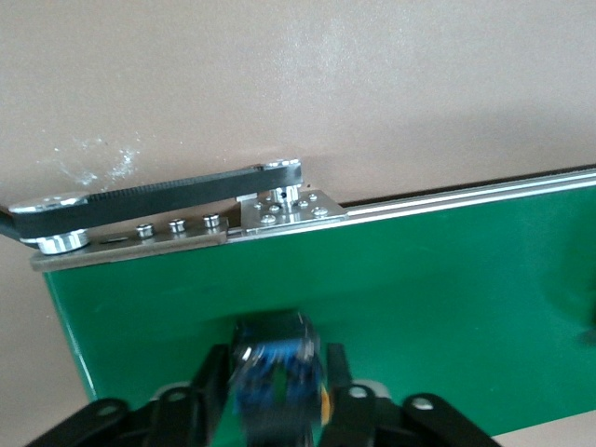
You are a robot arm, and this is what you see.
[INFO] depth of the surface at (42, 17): 0.177 meters
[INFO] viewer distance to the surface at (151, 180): 0.208 meters
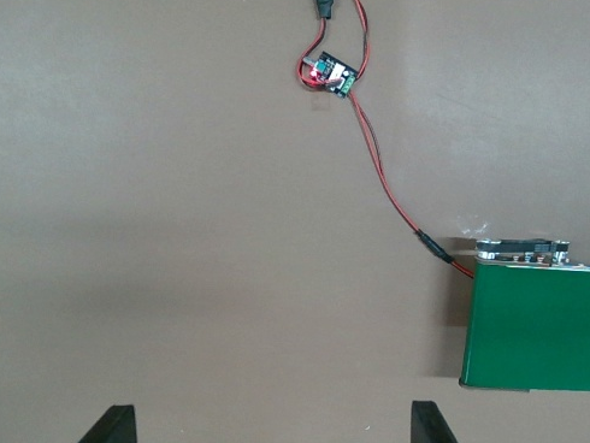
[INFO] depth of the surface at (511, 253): 0.531 meters
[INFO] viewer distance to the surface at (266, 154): 0.572 meters
